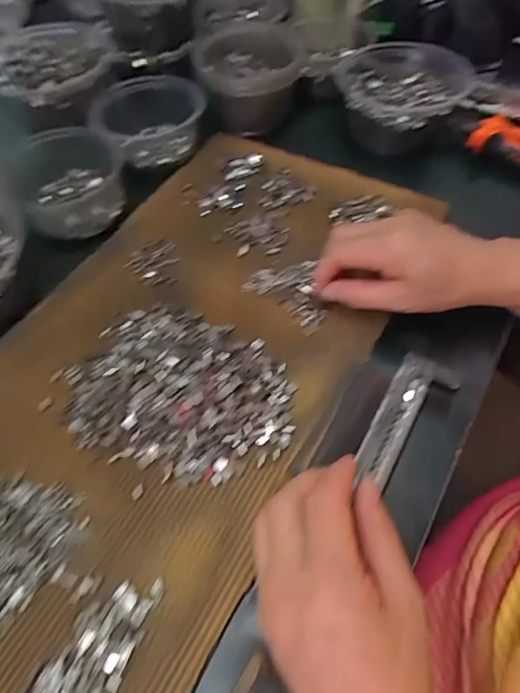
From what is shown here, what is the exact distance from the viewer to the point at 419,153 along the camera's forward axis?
17.80 inches

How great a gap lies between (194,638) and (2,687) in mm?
100

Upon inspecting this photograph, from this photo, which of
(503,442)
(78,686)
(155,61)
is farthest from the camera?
(155,61)

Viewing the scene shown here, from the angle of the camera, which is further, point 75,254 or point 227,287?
point 75,254

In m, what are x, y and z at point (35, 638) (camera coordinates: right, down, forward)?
(-0.123, 0.159, 0.232)

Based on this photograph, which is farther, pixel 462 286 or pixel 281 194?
pixel 281 194

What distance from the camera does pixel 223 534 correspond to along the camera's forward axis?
10.09 inches

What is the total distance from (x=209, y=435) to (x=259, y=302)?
127 millimetres

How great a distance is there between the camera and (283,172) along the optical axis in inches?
17.13

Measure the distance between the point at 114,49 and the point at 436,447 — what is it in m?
0.53

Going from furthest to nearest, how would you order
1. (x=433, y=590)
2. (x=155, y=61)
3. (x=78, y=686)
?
(x=155, y=61) → (x=433, y=590) → (x=78, y=686)

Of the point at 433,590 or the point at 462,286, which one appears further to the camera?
the point at 433,590

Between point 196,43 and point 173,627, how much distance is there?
0.56 m

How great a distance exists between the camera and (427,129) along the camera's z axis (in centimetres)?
43.2

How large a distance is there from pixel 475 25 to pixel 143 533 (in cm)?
66.9

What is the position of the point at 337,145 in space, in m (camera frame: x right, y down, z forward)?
(0.091, -0.234, 0.495)

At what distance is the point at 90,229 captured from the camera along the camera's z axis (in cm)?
39.9

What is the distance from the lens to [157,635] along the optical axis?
23.1 centimetres

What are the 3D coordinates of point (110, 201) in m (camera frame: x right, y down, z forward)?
(-0.144, -0.140, 0.409)

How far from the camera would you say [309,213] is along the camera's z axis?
0.41 metres

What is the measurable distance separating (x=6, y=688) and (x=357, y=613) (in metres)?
0.19

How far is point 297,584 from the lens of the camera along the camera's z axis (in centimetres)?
18.9

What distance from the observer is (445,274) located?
0.942 feet
